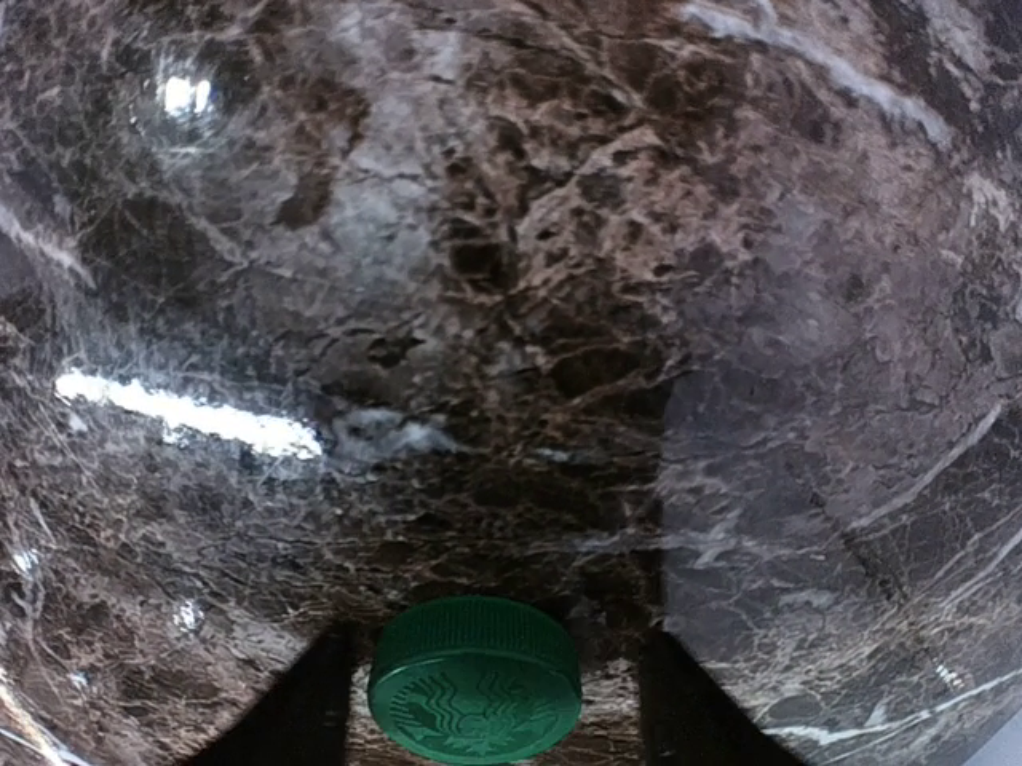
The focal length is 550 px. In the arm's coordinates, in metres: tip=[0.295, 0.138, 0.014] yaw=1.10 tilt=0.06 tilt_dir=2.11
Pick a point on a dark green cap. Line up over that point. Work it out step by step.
Dark green cap: pixel (476, 679)
Spot straight below the gripper: (497, 661)
Error right in the picture ≈ -0.004 m
Error up in the picture ≈ 0.006 m, ignoring height (the point only appears below the landing spot because of the viewpoint)
Picture right, in the arm's axes = (cos(yaw), sin(yaw)) = (cos(1.10), sin(1.10)) = (0.454, 0.891)
Picture up, in the arm's axes = (-sin(yaw), cos(yaw)) = (-0.891, 0.454)
Move = error right × picture right + error up × picture up = -0.004 × (0.454, 0.891) + 0.006 × (-0.891, 0.454) = (-0.007, -0.001) m
Goal = tip + move = (0.295, 0.138) + (-0.007, -0.001) = (0.288, 0.137) m
Distance to move = √((-0.007)² + (-0.001)²) = 0.007 m
Already lined up (within 0.02 m)? 0.007 < 0.02, so yes
